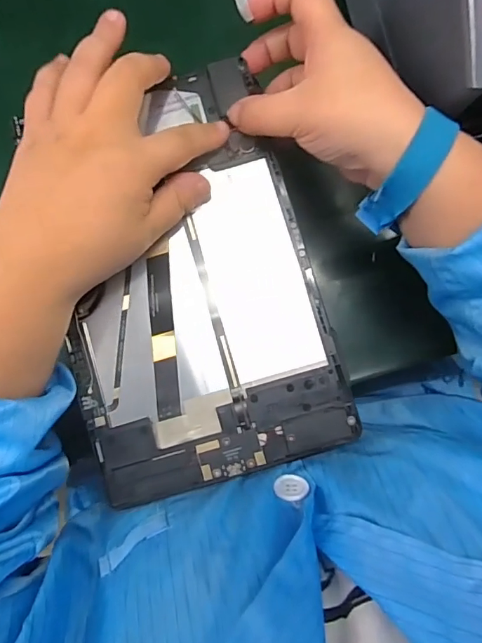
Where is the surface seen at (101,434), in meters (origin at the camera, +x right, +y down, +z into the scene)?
(-0.081, 0.065, 0.265)

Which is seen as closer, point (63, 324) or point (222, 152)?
point (63, 324)

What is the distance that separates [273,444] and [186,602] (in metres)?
0.093

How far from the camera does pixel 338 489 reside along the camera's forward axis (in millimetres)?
246

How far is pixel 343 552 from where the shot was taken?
212 mm

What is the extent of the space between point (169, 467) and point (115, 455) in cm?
3.2

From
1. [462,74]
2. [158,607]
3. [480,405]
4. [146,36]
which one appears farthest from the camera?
[146,36]

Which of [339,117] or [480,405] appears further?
[480,405]

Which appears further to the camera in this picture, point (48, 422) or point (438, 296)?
point (438, 296)

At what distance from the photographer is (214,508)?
0.247 metres

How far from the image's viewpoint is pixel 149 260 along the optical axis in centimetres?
27.3

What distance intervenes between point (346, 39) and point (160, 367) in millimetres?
203

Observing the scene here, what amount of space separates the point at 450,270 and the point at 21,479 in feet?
0.815

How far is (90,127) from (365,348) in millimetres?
245

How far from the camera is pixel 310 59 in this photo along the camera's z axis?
0.822 feet

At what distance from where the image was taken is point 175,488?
26.1 centimetres

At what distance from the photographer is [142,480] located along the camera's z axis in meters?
0.262

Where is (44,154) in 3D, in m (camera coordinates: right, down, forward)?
(-0.100, -0.085, 0.232)

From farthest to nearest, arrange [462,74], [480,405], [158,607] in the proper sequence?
[480,405]
[462,74]
[158,607]

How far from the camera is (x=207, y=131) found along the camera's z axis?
0.867ft

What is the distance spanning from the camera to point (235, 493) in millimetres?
260

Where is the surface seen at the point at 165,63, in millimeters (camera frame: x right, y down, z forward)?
(-44, -148, 266)

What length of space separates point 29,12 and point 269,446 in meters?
0.391
